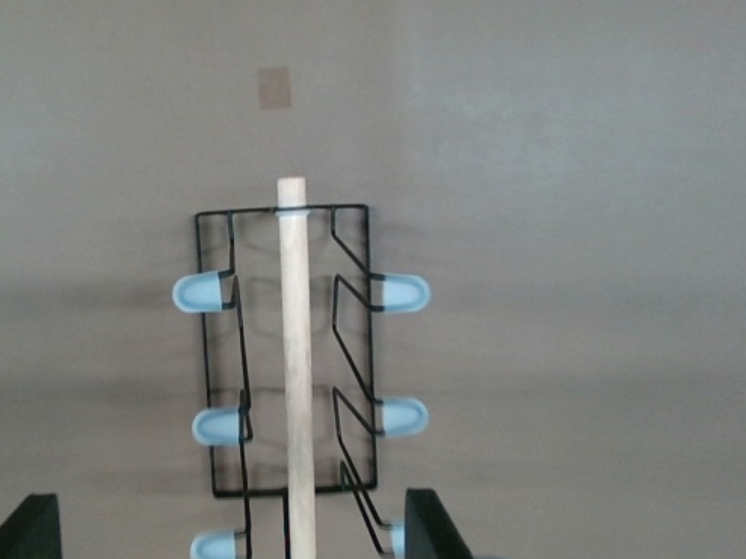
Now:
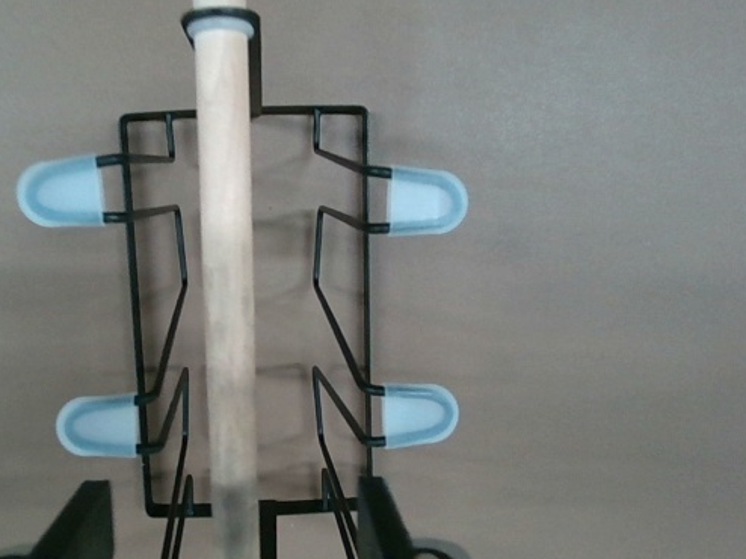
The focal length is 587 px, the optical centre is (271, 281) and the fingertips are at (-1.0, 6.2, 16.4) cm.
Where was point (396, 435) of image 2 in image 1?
[390, 430]
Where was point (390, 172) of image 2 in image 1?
[383, 277]
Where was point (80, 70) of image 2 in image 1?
[166, 180]
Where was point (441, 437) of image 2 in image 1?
[418, 431]
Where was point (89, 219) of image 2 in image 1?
[214, 307]
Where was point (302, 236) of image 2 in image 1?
[324, 293]
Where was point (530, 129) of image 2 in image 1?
[484, 215]
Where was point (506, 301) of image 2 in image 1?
[469, 336]
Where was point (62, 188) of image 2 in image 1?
[198, 290]
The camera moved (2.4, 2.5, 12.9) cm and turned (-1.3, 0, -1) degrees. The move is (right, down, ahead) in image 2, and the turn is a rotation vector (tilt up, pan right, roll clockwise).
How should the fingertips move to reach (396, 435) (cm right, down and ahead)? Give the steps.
Match in image 1: (390, 430)
Lens distortion: small, but the parallax is too slight for a reliable depth
Depth by eye ≈ 19.8 cm
Right of the camera = (x - centre x) · depth / focal length = (396 - 271) · 19.8 / 587 = 4.2 cm
Down from the camera = (y - centre y) · depth / focal length = (435 - 281) · 19.8 / 587 = 5.2 cm
From the fingertips = (right, down, depth) - fingertips = (4.2, 5.2, 19.8) - (-1.0, 6.2, 16.4) = (5.2, -1.0, 3.4) cm
Between the fingers? no
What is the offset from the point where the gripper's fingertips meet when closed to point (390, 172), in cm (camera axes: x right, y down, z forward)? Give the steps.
Match in image 1: (383, 277)
Lens distortion: small
With the camera's turn undone = (383, 277) rotated by (1.3, 0, 1) degrees = (383, 266)
Disparity in y = 266 - 172 = 94 px
Pixels from centre = 266 - 281 = -15 px
Depth = (focal length · move down - pixels from centre · move ahead) / disparity = (587 · 2.5 - (-15) · 12.9) / 94 = (1467.5 - (-193.5)) / 94 = 1661 / 94 = 17.7 cm
Right of the camera = (x - centre x) · depth / focal length = (390 - 271) · 17.7 / 587 = 3.6 cm
Down from the camera = (y - centre y) · depth / focal length = (172 - 281) · 17.7 / 587 = -3.3 cm
From the fingertips = (right, down, depth) - fingertips = (3.6, -3.3, 17.7) - (-1.0, 6.2, 16.4) = (4.6, -9.5, 1.3) cm
Between the fingers? no
